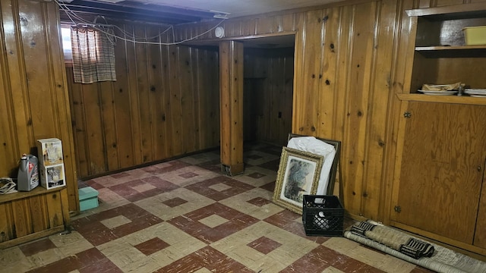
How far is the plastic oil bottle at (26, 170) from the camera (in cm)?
280.9
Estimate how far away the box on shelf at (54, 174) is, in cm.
290.2
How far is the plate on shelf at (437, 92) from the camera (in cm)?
263.7
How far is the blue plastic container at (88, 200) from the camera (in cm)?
353.3
